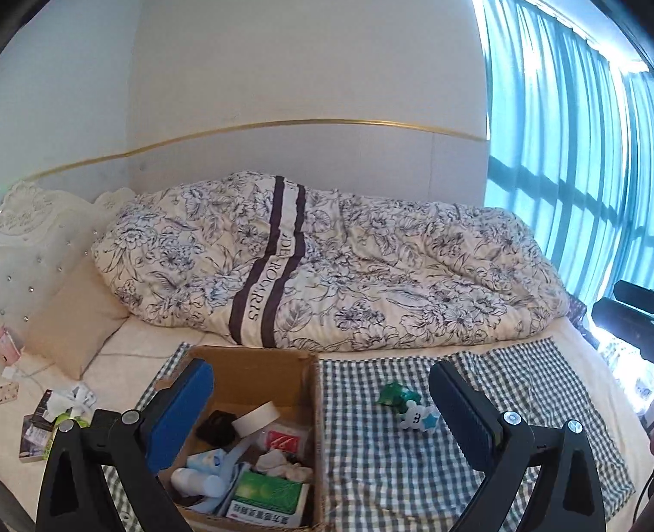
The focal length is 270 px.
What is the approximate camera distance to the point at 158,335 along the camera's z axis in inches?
24.38

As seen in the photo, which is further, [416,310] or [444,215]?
[444,215]

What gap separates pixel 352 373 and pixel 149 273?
0.632 m

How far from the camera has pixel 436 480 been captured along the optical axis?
11.31 inches

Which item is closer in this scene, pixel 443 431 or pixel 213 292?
pixel 443 431

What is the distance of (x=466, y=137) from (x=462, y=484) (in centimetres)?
138.2

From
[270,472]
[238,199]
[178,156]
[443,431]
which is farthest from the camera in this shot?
[178,156]

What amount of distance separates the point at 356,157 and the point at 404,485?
122.6 centimetres

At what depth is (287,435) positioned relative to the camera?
12.98 inches

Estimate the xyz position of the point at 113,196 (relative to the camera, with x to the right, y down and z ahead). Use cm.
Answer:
(-115.7, -41.2, 106.4)

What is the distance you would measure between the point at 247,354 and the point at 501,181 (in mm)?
1525

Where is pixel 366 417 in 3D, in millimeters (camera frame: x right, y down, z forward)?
(75, 273, 422)

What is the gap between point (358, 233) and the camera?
898 millimetres

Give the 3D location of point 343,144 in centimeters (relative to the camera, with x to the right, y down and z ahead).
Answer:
(8.1, -57.2, 115.8)

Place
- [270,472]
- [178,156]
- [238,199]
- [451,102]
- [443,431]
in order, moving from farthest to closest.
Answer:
[178,156] → [451,102] → [238,199] → [443,431] → [270,472]

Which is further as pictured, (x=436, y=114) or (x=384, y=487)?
(x=436, y=114)

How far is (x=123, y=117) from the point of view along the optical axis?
1.063 meters

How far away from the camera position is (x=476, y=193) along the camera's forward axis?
120.4cm

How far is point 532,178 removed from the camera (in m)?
1.164

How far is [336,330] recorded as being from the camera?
0.582 meters

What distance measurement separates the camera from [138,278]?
0.642 m

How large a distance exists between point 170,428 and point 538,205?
1.834m
